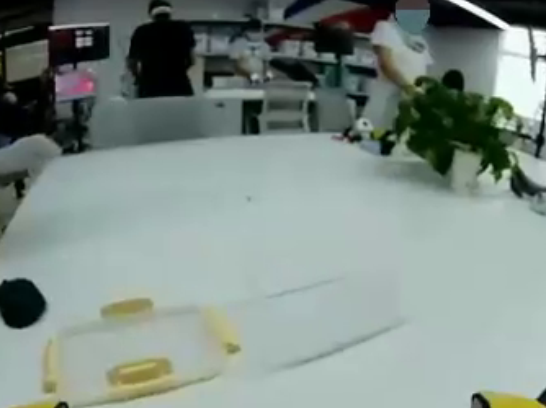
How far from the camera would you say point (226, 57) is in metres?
4.411

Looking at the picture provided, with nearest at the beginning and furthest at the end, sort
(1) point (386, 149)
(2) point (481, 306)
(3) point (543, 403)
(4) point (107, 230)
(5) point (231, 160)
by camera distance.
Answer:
1. (3) point (543, 403)
2. (2) point (481, 306)
3. (4) point (107, 230)
4. (5) point (231, 160)
5. (1) point (386, 149)

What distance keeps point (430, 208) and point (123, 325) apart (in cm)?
64.3

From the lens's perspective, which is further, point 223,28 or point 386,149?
point 223,28

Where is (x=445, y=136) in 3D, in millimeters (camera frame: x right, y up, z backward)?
(431, 180, -786)

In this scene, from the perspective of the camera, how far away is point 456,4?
13.998 feet

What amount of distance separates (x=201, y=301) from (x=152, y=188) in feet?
1.386

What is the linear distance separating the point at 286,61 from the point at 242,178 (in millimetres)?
4179

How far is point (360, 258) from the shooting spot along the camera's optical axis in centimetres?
49.9

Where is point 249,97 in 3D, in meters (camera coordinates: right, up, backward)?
(-0.207, 0.952, -2.972)

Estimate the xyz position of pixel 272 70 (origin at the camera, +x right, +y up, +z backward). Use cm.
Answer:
(-1.0, 181.8, -448.1)

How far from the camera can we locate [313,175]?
2.836 ft

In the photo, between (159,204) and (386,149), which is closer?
(159,204)

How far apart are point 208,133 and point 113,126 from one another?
340 mm

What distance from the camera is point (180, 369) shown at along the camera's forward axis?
29.3 centimetres

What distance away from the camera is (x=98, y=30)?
241.9 centimetres

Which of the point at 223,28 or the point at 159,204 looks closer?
the point at 159,204

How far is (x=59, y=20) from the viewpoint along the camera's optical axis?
11.186ft

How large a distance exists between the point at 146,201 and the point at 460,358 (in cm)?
61.5

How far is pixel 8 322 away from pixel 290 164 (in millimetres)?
779

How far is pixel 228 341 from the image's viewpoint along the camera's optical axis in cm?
33.2

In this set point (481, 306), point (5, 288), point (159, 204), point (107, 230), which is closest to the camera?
point (5, 288)

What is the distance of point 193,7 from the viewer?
414.6cm
